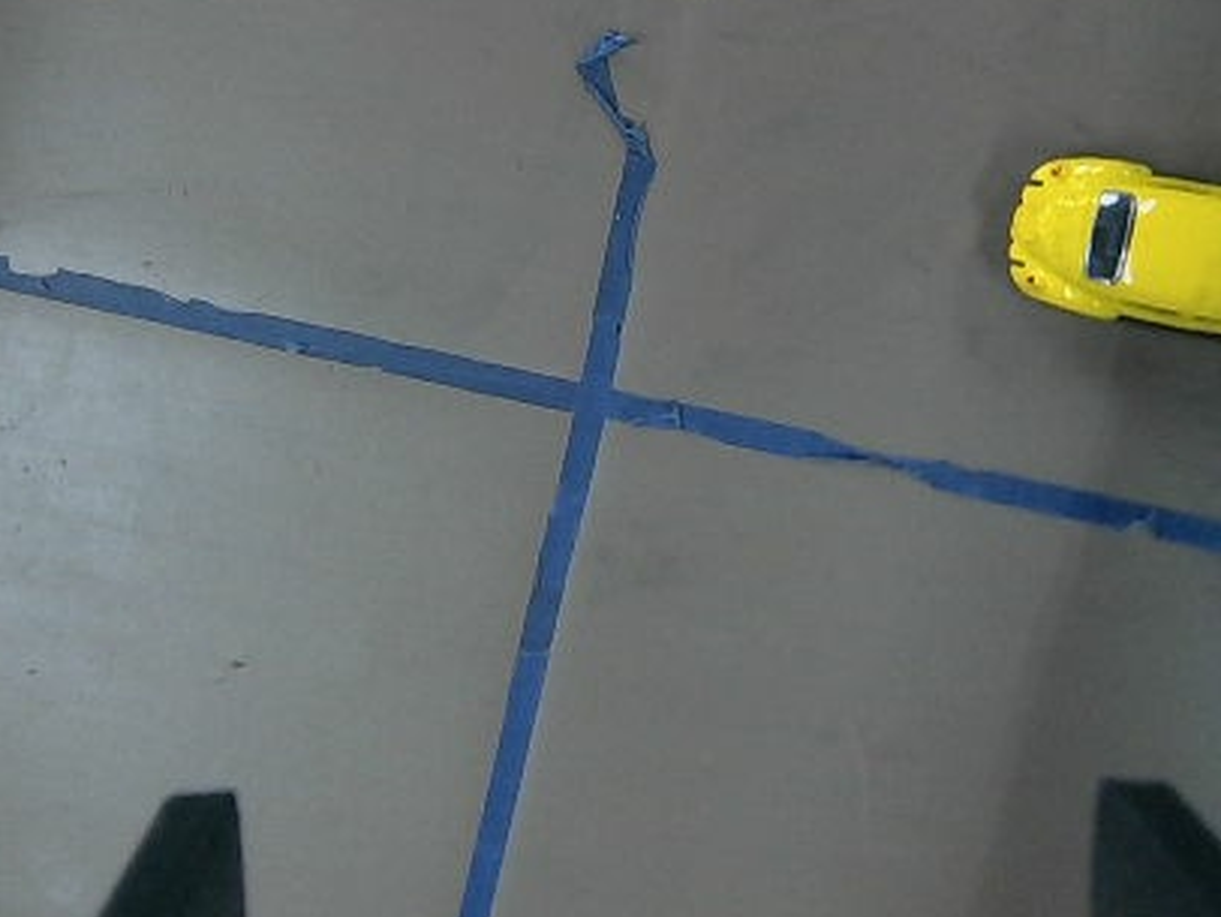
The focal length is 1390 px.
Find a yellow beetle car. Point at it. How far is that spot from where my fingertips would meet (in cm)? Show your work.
Where the fingertips would meet: at (663, 828), depth ≈ 16.0 cm
Yellow beetle car: at (1114, 239), depth ≈ 40.1 cm
Forward = object depth - fingertip depth = 40.1 - 16.0 = 24.1 cm
Right of the fingertips ≈ 14.6 cm
Down from the fingertips ≈ -7.9 cm
Total distance = sqrt(forward^2 + right^2 + down^2) = sqrt(24.1^2 + 14.6^2 + (-7.9)^2) = 29.3 cm
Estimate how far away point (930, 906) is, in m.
0.455
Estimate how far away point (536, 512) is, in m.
0.447
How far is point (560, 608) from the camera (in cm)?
45.0
